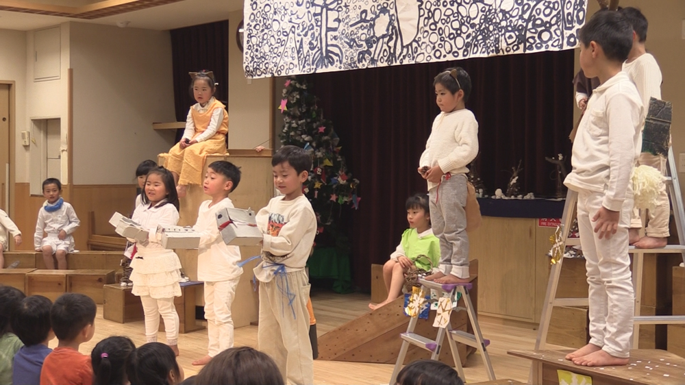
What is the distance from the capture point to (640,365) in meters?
2.80

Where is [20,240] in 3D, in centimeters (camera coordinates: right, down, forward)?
(-298, 44, 722)

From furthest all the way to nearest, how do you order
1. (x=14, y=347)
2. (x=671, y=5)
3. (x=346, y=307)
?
(x=346, y=307) → (x=671, y=5) → (x=14, y=347)

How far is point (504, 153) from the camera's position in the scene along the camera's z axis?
6.55 metres

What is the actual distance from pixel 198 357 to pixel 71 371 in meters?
2.31

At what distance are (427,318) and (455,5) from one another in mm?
1841

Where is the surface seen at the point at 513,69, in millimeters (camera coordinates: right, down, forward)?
(1404, -1010, 6410)

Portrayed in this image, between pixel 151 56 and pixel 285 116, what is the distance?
8.88 ft

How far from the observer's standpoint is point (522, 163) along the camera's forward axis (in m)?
6.43

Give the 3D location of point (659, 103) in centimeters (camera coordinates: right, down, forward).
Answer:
(130, -37, 321)

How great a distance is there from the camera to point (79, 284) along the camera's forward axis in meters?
6.82

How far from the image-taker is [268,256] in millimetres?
3803

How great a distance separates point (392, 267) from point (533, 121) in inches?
77.5

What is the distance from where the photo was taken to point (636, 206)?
10.6ft

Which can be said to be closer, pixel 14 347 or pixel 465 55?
pixel 14 347

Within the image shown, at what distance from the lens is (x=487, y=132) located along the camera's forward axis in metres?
6.64

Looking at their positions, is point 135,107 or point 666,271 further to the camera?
point 135,107

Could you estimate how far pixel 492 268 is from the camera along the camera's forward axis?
19.7 ft

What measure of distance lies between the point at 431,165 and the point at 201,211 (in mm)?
1534

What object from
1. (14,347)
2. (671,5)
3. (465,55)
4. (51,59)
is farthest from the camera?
(51,59)

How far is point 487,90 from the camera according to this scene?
6617 mm

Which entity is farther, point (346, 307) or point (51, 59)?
point (51, 59)

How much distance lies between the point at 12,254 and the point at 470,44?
17.3ft
